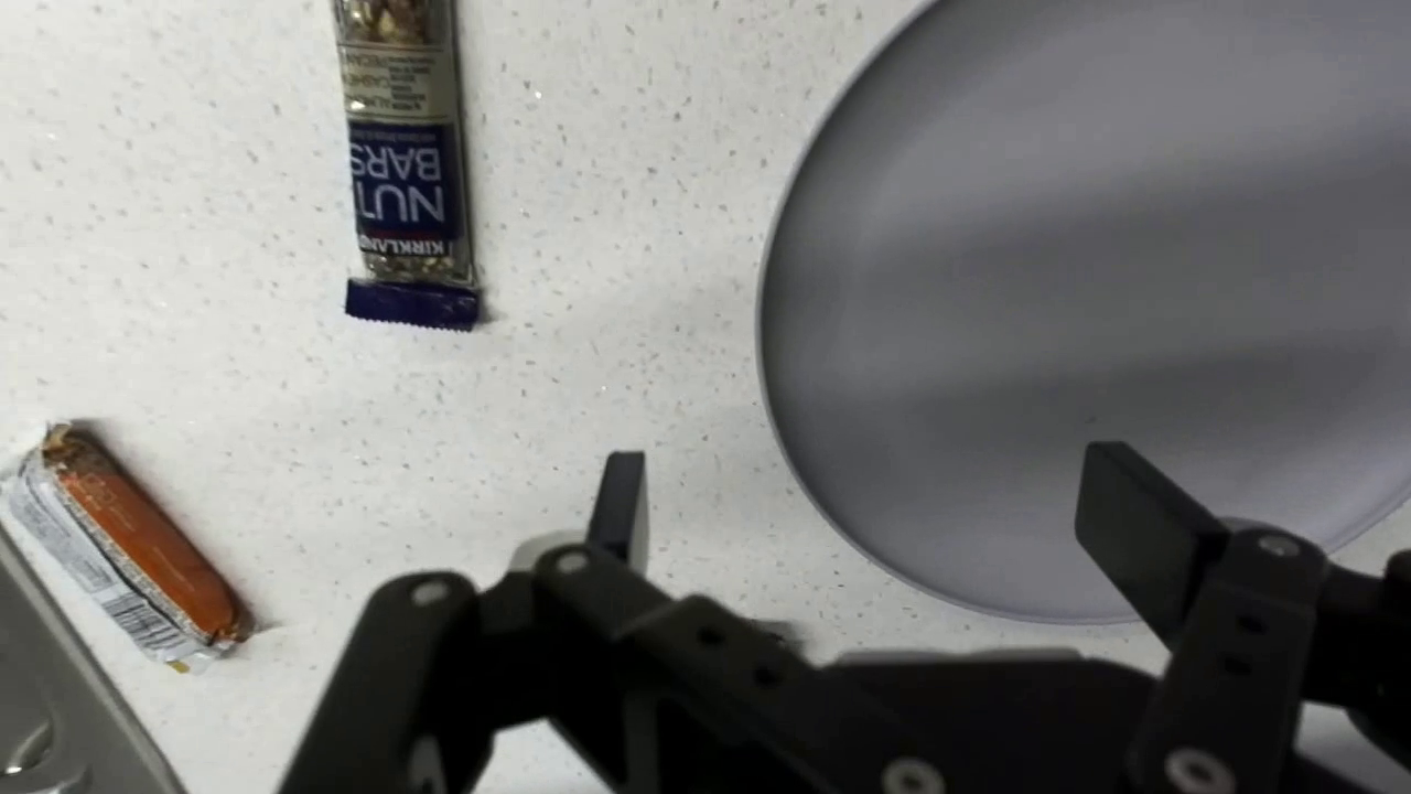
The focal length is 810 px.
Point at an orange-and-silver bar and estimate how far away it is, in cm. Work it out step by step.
Position in the image: (154, 550)
Opposite edges: (28, 449), (218, 656)
Apparent size = sqrt((218 - 28)^2 + (656 - 449)^2) = 281 px
Real size ≈ 11.8 cm
Depth = focal length * real size / apparent size = 810 * 11.8 / 281 = 34.0 cm
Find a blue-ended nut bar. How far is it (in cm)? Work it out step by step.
Position in the image: (401, 181)
Opposite edges: (350, 166), (464, 161)
Apparent size = sqrt((464 - 350)^2 + (166 - 161)^2) = 114 px
Real size ≈ 3.7 cm
Depth = focal length * real size / apparent size = 810 * 3.7 / 114 = 26.3 cm
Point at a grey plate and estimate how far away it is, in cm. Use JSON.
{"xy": [993, 277], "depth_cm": 29.0}
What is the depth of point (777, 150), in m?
0.275
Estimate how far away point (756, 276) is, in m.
0.294
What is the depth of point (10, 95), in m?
0.281
